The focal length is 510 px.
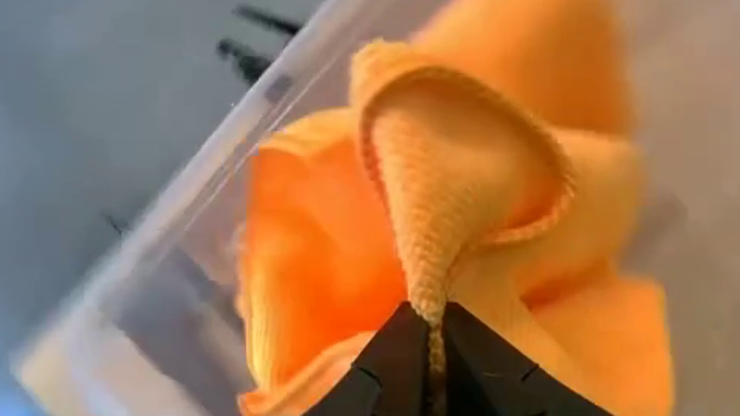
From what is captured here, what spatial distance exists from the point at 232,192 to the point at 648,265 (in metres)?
0.26

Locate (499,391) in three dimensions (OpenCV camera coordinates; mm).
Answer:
(17, 24, 65)

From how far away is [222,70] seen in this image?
329 millimetres

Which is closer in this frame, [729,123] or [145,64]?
[729,123]

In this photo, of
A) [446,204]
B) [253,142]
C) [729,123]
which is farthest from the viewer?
[253,142]

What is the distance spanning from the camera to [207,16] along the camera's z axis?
1.079ft

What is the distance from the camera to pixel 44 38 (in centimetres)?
36.1

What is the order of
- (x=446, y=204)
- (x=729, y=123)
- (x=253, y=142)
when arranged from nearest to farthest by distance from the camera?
(x=446, y=204)
(x=729, y=123)
(x=253, y=142)

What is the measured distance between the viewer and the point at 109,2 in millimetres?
344

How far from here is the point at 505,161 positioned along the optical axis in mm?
127

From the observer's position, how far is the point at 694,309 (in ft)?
0.90

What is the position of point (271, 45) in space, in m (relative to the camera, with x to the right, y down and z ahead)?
(-0.060, -0.100, 0.320)

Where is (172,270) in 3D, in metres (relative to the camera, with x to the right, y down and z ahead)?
(-0.134, 0.043, 0.344)

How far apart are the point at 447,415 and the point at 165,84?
314mm

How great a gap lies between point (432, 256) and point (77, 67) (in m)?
0.34

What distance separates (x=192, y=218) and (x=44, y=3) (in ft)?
0.60

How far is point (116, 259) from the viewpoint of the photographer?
35.3cm

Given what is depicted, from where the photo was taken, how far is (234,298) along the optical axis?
33.6 cm

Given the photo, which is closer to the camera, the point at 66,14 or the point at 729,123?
the point at 729,123

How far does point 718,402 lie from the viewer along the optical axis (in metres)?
0.27

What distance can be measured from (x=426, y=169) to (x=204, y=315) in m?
0.27

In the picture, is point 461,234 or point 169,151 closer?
point 461,234

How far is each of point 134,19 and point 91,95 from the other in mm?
60
